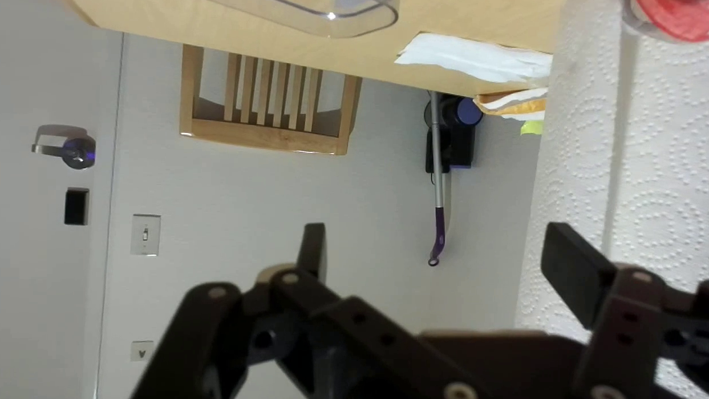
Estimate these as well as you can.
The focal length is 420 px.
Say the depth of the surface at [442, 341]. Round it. It's about 0.09 meters away.
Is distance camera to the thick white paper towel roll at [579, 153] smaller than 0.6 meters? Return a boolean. True
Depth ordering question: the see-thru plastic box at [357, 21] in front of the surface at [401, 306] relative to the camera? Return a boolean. True
